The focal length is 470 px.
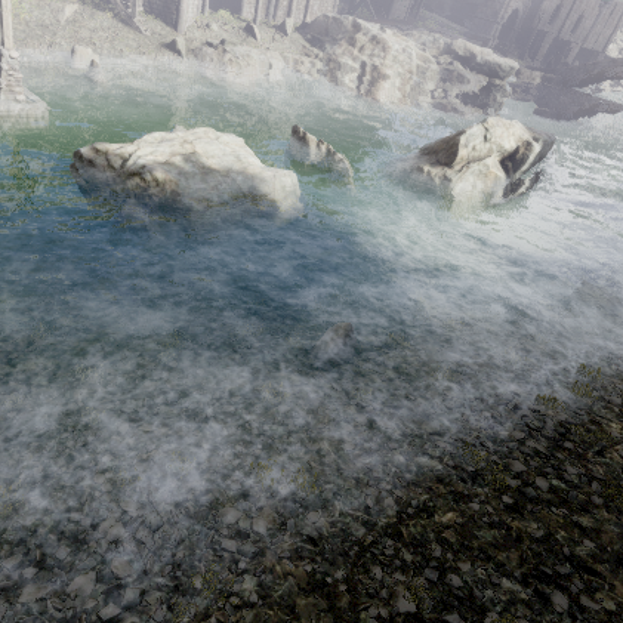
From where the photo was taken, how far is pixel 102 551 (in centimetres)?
506

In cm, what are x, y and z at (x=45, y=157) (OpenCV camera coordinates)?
(-862, -498, 1427)

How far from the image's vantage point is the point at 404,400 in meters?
8.38

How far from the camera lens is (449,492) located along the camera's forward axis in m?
6.65

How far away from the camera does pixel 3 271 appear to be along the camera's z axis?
371 inches

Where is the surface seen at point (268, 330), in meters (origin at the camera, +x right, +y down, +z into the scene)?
(-0.93, 0.39, 9.76)

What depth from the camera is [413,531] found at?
19.6 feet

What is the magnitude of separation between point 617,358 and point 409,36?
128 ft

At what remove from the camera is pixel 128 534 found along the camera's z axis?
17.4 ft

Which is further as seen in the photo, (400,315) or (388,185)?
(388,185)

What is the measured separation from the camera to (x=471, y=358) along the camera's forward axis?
32.8 feet

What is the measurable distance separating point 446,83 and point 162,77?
1041 inches

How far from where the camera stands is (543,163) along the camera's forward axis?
1008 inches

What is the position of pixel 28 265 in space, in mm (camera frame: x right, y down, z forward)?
(-6268, -1019, 9811)

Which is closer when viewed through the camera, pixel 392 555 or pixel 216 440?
pixel 392 555

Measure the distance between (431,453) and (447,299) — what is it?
6.09 m

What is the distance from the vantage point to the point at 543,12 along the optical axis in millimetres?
61658

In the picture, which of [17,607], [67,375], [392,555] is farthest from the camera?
[67,375]

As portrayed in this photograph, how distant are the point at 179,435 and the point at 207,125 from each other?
1715 centimetres

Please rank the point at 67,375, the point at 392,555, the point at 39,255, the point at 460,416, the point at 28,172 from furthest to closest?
the point at 28,172
the point at 39,255
the point at 460,416
the point at 67,375
the point at 392,555

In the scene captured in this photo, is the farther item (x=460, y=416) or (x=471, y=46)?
(x=471, y=46)

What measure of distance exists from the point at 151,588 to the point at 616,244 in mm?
19474

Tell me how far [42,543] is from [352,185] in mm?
15078
